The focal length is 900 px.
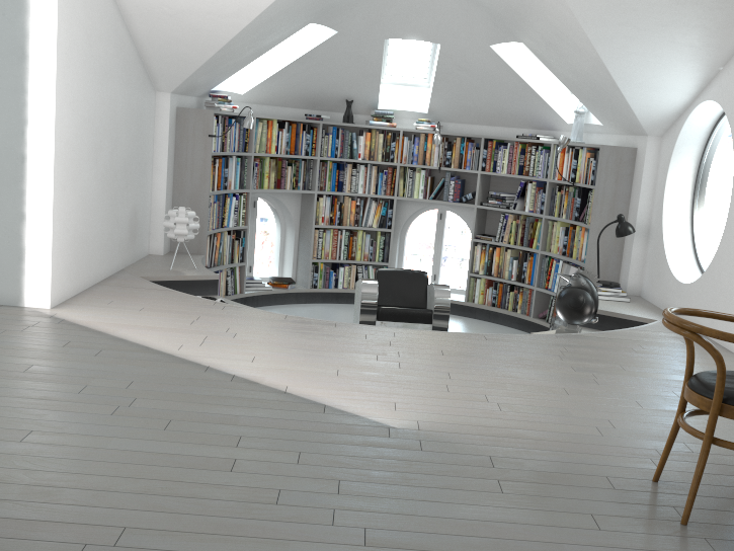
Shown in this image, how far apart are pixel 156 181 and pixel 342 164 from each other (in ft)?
8.46

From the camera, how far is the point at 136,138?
7.54 metres

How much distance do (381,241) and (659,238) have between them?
135 inches

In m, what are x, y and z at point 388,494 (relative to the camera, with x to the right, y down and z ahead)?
(0.08, 0.80, 3.25)

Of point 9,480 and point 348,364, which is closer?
point 9,480

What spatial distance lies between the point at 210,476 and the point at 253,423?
628mm

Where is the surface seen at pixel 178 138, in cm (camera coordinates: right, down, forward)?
(-176, -128, 844)

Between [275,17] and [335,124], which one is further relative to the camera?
[335,124]

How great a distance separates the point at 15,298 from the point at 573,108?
5994 mm

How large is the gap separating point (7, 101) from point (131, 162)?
6.25 feet

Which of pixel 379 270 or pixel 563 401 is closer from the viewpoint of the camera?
pixel 563 401

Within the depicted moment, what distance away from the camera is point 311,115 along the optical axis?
392 inches

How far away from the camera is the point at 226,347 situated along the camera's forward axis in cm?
515

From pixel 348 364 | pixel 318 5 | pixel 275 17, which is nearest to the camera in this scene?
pixel 348 364

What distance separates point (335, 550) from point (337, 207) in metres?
7.62

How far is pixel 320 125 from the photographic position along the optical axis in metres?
9.91

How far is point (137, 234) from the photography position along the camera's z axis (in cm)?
783

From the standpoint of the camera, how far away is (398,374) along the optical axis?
4905 millimetres

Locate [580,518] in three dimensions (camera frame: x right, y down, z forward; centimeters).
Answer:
(76, 87, 318)

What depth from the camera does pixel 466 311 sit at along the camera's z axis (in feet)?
33.6

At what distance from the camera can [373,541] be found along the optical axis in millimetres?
2864

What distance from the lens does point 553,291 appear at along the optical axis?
9.35m

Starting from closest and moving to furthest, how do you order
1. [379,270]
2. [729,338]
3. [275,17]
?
[729,338], [275,17], [379,270]
